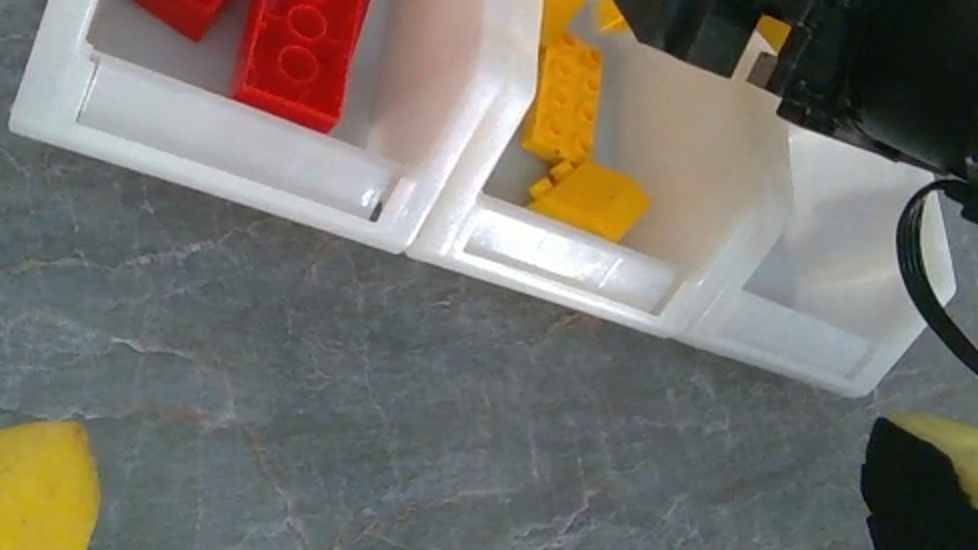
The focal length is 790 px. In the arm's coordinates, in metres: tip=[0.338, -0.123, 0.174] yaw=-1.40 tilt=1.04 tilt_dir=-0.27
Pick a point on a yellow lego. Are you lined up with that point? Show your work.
Yellow lego: pixel (587, 197)
Spot straight below the gripper: (141, 507)
Gap right in the image ≈ 0.145 m
Gap up in the image ≈ 0.115 m
Image right, in the arm's axes = (cos(yaw), sin(yaw)) = (cos(-1.40), sin(-1.40)) = (0.170, -0.985)
Image up, in the arm's axes = (-sin(yaw), cos(yaw)) = (0.985, 0.170)
Move = gap right × image right + gap up × image up = 0.145 × (0.170, -0.985) + 0.115 × (0.985, 0.170) = (0.138, -0.123) m
Target = tip + move = (0.338, -0.123) + (0.138, -0.123) = (0.476, -0.246) m
Length of the move = √(0.138² + (-0.123)²) = 0.185 m
Lined up (within 0.02 m)? 0.185 ≥ 0.02, so no
